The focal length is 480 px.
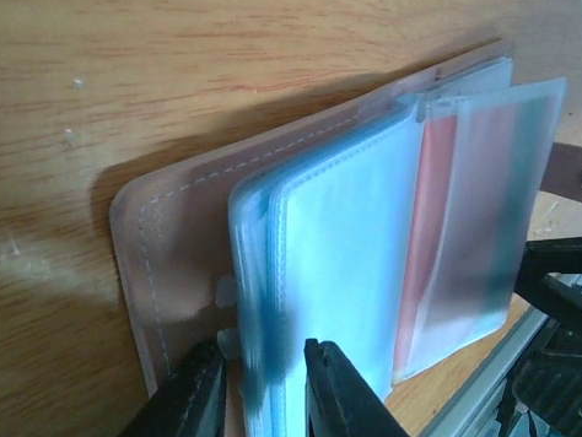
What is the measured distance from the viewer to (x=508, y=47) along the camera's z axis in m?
0.17

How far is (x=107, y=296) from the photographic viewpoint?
77mm

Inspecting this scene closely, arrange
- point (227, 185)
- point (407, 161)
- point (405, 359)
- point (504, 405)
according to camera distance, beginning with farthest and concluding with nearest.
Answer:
point (504, 405)
point (405, 359)
point (407, 161)
point (227, 185)

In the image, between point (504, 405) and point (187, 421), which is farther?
point (504, 405)

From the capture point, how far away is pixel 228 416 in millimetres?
103

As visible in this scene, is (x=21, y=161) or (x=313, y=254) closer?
(x=21, y=161)

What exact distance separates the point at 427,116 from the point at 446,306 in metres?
0.07

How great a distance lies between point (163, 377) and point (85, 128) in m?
0.05

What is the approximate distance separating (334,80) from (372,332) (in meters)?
0.07

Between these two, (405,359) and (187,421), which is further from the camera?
(405,359)

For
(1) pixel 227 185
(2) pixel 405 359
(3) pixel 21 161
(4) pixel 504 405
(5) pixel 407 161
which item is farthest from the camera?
(4) pixel 504 405

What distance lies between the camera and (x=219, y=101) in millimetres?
81

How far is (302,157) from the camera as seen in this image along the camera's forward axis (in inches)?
3.40

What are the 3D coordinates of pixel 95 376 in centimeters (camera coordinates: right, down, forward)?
(-3.3, 2.7, 8.0)

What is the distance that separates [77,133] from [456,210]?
0.10m

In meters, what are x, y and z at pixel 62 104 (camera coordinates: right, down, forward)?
(-0.030, -0.015, 0.061)

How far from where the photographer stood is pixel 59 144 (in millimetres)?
63

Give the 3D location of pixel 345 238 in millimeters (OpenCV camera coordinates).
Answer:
(11, 4, 101)

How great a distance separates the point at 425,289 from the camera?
144mm

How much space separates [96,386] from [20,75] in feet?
0.17

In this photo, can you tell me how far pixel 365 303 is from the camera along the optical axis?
4.72 inches

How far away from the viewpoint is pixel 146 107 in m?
0.07
